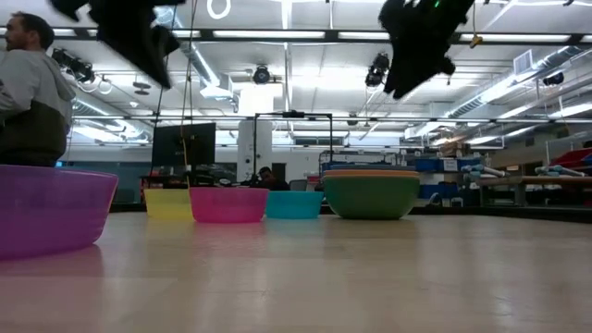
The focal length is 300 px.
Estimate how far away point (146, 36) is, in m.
0.352
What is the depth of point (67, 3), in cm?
27.9
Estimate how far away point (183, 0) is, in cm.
38.5
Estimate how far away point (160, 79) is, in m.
0.359
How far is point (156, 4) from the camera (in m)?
0.382
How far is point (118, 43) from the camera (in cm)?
34.1
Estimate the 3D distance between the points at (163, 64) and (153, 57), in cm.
2.9
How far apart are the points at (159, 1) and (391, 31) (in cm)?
35.6
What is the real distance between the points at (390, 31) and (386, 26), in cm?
9.7
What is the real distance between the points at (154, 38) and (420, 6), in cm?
37.1
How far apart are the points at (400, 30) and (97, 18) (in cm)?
42.6
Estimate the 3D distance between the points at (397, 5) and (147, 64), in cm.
32.1
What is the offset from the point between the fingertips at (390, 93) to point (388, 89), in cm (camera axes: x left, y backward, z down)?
0.9, 1.6, -0.3
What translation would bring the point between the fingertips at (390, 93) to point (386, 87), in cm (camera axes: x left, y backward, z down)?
1.2, 1.4, -0.7
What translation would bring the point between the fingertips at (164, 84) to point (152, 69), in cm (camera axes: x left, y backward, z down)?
0.7, 1.7, -1.3
